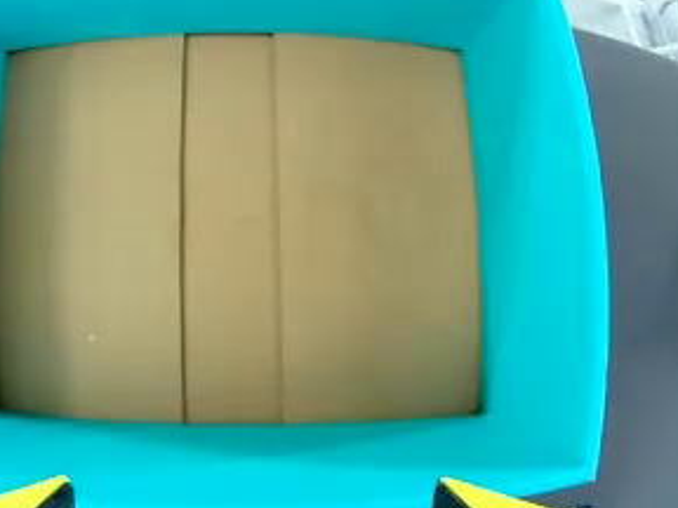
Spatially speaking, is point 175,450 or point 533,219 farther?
point 533,219

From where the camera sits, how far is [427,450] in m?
0.27

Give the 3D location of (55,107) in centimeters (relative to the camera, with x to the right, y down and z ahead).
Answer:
(-20.2, -11.3, 31.1)

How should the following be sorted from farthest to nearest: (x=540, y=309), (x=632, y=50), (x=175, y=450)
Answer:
1. (x=632, y=50)
2. (x=540, y=309)
3. (x=175, y=450)

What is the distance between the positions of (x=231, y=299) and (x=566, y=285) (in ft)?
0.68

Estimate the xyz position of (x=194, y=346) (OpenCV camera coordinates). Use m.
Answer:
(-0.095, 0.061, 0.316)

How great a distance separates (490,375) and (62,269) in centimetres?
31.0

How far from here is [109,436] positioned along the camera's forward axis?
0.27m

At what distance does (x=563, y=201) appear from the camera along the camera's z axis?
252 mm

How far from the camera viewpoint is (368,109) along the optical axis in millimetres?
351

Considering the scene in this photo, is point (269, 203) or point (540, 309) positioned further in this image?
point (269, 203)

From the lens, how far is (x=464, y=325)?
0.35m

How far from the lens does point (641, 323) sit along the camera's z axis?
1.274 ft

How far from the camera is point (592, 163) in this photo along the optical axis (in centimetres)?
22.9

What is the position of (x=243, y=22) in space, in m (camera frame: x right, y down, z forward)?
(-0.062, -0.167, 0.325)

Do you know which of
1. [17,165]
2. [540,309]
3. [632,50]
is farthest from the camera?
[632,50]

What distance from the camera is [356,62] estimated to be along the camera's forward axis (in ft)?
1.16

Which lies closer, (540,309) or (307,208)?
(540,309)

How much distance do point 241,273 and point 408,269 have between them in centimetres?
11.5

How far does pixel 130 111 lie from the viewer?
32.1cm

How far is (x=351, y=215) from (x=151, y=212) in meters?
0.14

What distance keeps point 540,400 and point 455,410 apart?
0.09 m

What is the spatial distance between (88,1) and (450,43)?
264mm
